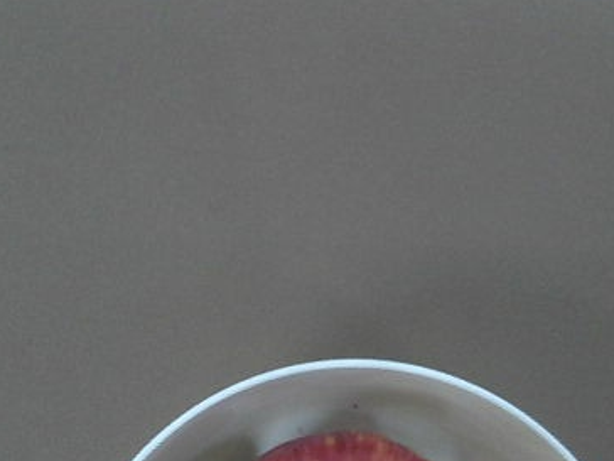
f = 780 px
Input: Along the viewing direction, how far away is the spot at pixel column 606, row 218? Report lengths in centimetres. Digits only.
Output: 21.3
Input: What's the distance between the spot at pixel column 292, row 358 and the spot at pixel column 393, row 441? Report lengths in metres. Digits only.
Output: 0.046
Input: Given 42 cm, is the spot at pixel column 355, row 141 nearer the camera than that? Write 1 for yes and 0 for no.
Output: 1
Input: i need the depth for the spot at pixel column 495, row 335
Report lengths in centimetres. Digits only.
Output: 20.9
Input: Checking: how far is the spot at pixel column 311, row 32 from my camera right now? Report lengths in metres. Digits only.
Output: 0.224
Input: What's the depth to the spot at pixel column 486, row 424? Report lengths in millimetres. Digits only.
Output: 181
